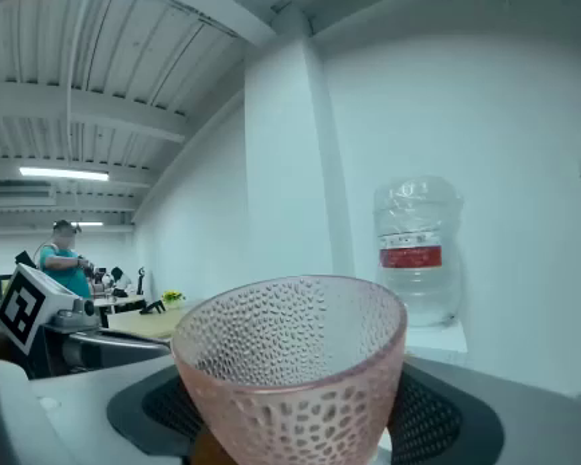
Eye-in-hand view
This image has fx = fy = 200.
please estimate depth for point 399,224
[centimetres] No need to be exact. Answer in a sentence.
I'd estimate 55 cm.

What's the spatial distance between point 205,184 and point 474,196? [centimetres] No need to be exact. Tell me briefly.
Approximately 225 cm.

When you look at this picture and think about how far things are from the camera, which would you say is nearer, point 429,351 or point 331,82? Answer in a sentence.
It looks like point 429,351 is nearer.

the depth at point 205,184? [centimetres] No need to be exact. Answer in a sentence.
It's roughly 211 cm from the lens.

